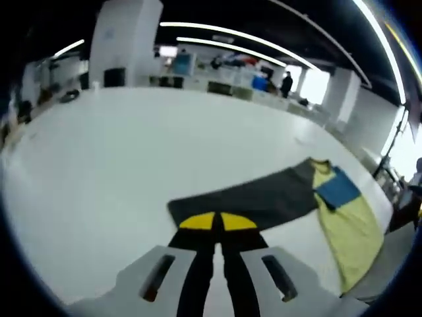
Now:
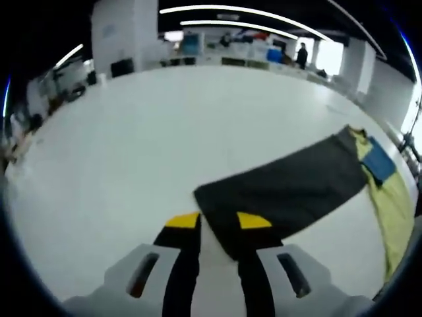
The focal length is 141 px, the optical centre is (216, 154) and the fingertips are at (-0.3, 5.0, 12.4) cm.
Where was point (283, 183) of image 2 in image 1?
[235, 203]
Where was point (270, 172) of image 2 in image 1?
[226, 195]
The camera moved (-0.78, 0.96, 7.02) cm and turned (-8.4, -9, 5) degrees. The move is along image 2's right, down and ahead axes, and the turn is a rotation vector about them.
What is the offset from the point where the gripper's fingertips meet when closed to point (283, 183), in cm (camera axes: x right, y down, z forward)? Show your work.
Same point in image 1: (235, 203)
Lens distortion: too large to triangulate
Depth by eye ≈ 15.4 cm
Right of the camera ≈ 8.1 cm
Down from the camera ≈ 3.5 cm
Offset = (right, down, depth) - fingertips = (8.1, 3.5, 15.4) - (-0.3, 5.0, 12.4) = (8.4, -1.5, 3.0) cm
If I closed now, would that point be between the fingertips? no
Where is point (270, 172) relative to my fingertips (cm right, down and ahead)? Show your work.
Same point in image 1: (226, 195)
Lens distortion: too large to triangulate
Depth by eye ≈ 16.8 cm
Right of the camera ≈ 6.8 cm
Down from the camera ≈ 2.2 cm
Offset = (right, down, depth) - fingertips = (6.8, 2.2, 16.8) - (-0.3, 5.0, 12.4) = (7.1, -2.8, 4.4) cm
If I closed now, would that point be between the fingertips? no
